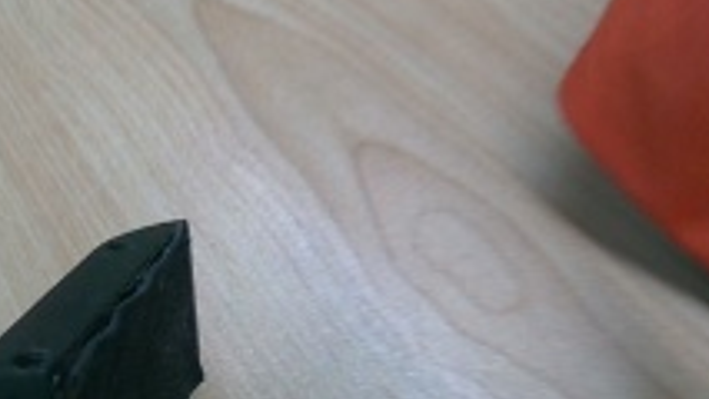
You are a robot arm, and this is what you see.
Is it the case that the spot at [391, 197] is closer to the camera than the spot at [687, 227]? (Y/N)
Answer:
N
Out of the spot at [194, 137] and the spot at [457, 314], which is closer in?
Answer:
The spot at [457, 314]
Depth reading at the spot at [201, 98]?
Answer:
151 mm
how about the spot at [520, 111], is it farther than 90 mm from the camera
(Y/N)
Answer:
Y
For this image, determine the depth of the spot at [530, 34].
Answer:
155 mm
